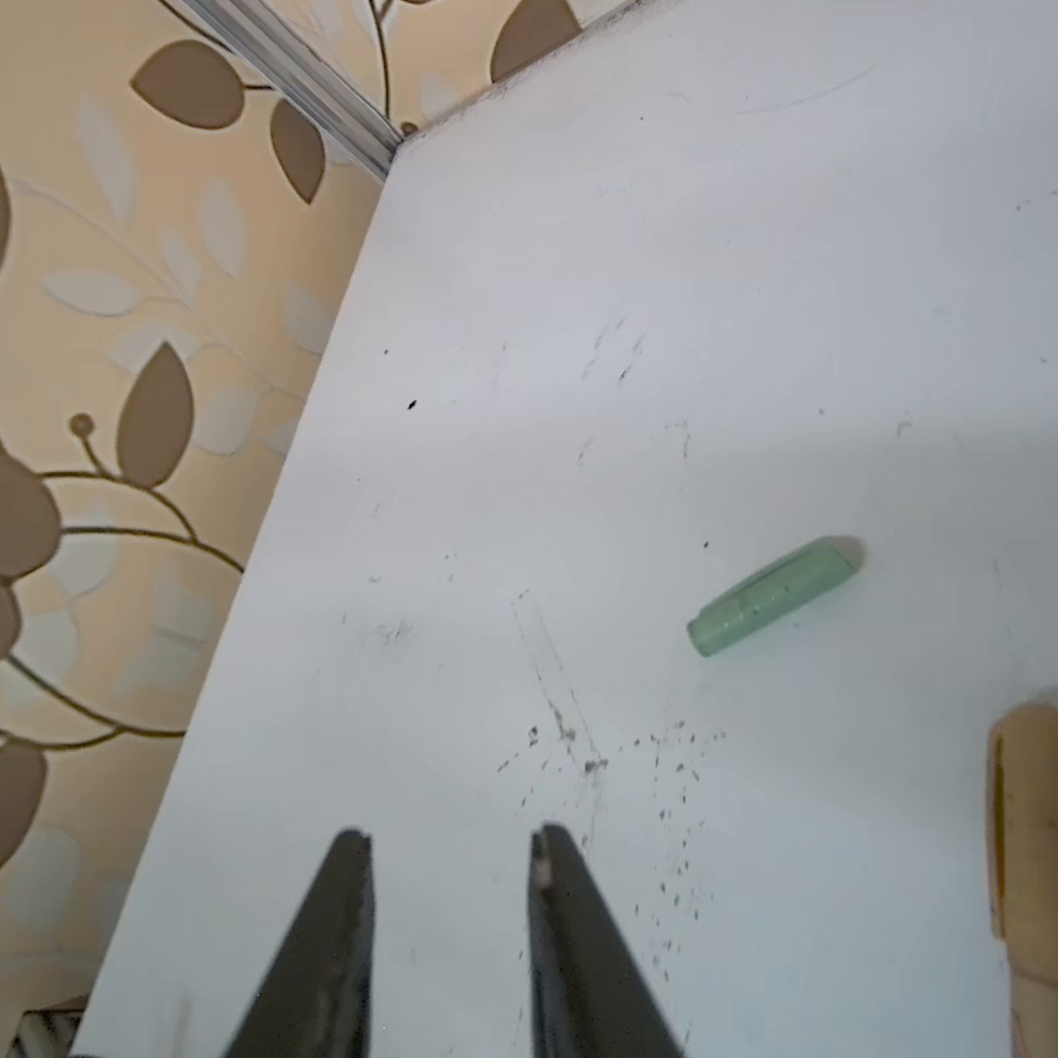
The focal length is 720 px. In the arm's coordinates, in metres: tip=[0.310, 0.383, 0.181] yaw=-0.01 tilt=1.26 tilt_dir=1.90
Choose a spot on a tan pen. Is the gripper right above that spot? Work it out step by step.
Tan pen: at (1033, 893)
Going straight down, the gripper lands at: (907, 967)
Gap right in the picture ≈ 0.036 m
Gap up in the picture ≈ 0.012 m
Picture right, in the arm's axes = (cos(yaw), sin(yaw)) = (cos(-0.01), sin(-0.01)) = (1.000, -0.010)
Picture up, in the arm's axes = (-sin(yaw), cos(yaw)) = (0.010, 1.000)
Move = gap right · picture right + gap up · picture up = 0.036 · (1.000, -0.010) + 0.012 · (0.010, 1.000) = (0.036, 0.012) m
Target = tip + move = (0.310, 0.383) + (0.036, 0.012) = (0.346, 0.395) m
Distance to move = √(0.036² + 0.012²) = 0.038 m
Lined up (within 0.02 m)? 0.038 ≥ 0.02, so no
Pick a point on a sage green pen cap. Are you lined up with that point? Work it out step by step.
Sage green pen cap: at (826, 563)
Going straight down, the gripper lands at: (907, 967)
Gap right in the picture ≈ 0.016 m (as if seen from straight overhead; perspective puts the point's pixel left of the landing spot)
Gap up in the picture ≈ 0.104 m
Picture right, in the arm's axes = (cos(yaw), sin(yaw)) = (cos(-0.01), sin(-0.01)) = (1.000, -0.010)
Picture up, in the arm's axes = (-sin(yaw), cos(yaw)) = (0.010, 1.000)
Move = gap right · picture right + gap up · picture up = 0.016 · (1.000, -0.010) + 0.104 · (0.010, 1.000) = (0.017, 0.104) m
Target = tip + move = (0.310, 0.383) + (0.017, 0.104) = (0.327, 0.487) m
Distance to move = √(0.017² + 0.104²) = 0.105 m
Lined up (within 0.02 m)? 0.105 ≥ 0.02, so no
